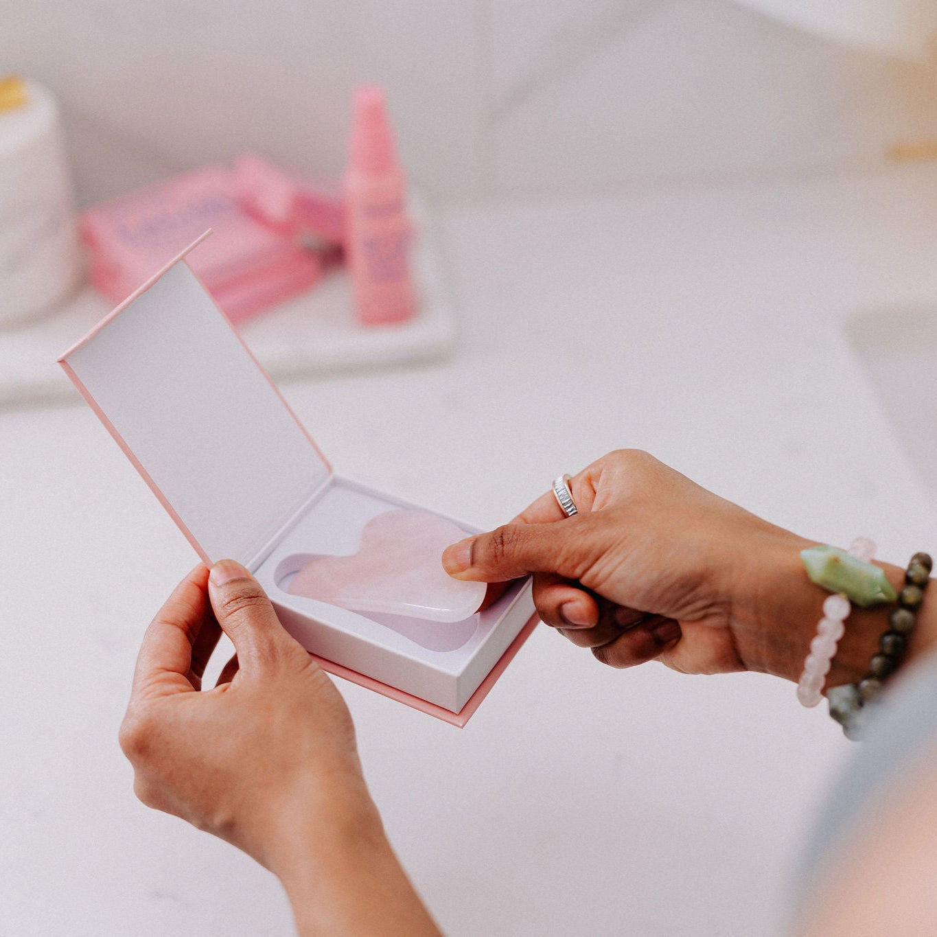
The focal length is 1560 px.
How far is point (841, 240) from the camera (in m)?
0.823
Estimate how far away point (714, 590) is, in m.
0.544
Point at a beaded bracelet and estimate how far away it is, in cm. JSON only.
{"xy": [886, 650], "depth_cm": 52.4}
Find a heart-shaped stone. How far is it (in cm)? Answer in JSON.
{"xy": [395, 572], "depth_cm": 57.6}
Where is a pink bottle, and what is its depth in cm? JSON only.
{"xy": [377, 216], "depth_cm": 71.7}
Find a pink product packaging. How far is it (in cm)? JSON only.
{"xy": [289, 505], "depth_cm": 59.4}
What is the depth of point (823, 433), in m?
0.709
